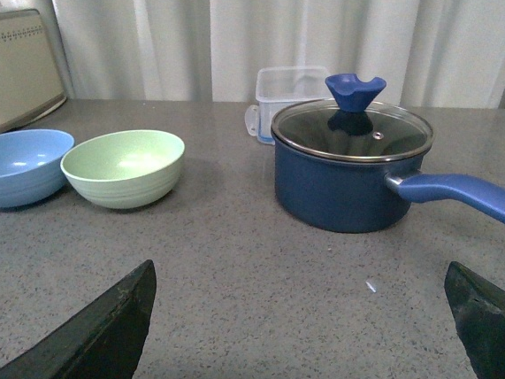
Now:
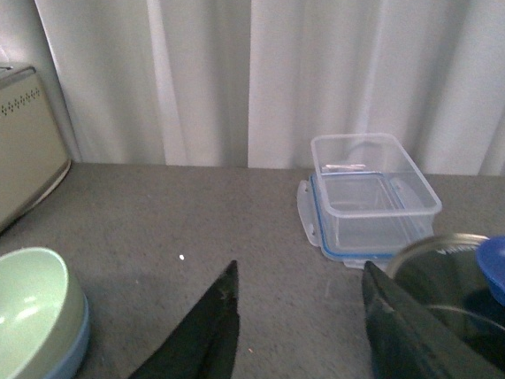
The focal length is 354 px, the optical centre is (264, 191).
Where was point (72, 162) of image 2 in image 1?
[68, 98]
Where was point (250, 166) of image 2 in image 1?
[214, 100]
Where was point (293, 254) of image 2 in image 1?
[235, 142]
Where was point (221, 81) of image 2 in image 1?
[189, 24]
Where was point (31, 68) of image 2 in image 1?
[35, 10]
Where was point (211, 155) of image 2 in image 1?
[183, 91]
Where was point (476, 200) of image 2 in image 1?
hidden
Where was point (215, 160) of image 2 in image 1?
[186, 96]
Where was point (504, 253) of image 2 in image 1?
[345, 80]
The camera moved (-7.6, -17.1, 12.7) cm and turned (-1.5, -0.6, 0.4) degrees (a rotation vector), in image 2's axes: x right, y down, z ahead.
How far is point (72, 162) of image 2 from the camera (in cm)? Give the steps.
In image 1: (68, 98)
Lens distortion: small
Corrected for the turn = (68, 98) rotated by (1.5, 0.6, -0.4) degrees = (71, 90)
Disparity in y = 90 - 162 = -72 px
Pixels from centre = 90 - 191 = -101 px
Depth = (focal length * move down - pixels from centre * move ahead) / disparity = (354 * (-17.1) - (-101) * 12.7) / (-72) = (-6053.4 - (-1282.7)) / (-72) = -4770.7 / (-72) = 66.3 cm
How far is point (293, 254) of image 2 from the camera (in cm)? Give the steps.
In image 1: (235, 142)
Lens distortion: small
Corrected for the turn = (235, 142) rotated by (1.5, 0.6, -0.4) degrees = (238, 133)
Disparity in y = 133 - 254 = -121 px
Pixels from centre = 133 - 191 = -58 px
Depth = (focal length * move down - pixels from centre * move ahead) / disparity = (354 * (-17.1) - (-58) * 12.7) / (-121) = (-6053.4 - (-736.6)) / (-121) = -5316.8 / (-121) = 43.9 cm
